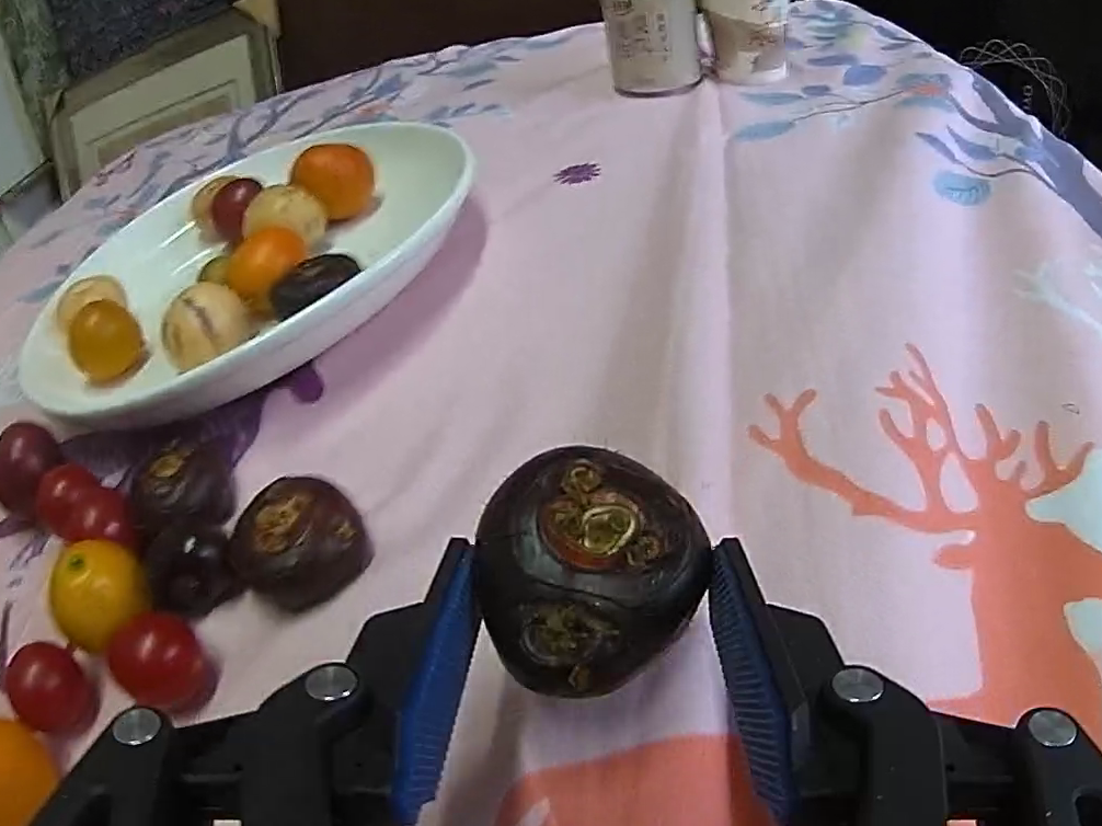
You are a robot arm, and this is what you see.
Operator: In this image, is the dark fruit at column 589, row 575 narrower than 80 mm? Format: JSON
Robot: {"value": true}
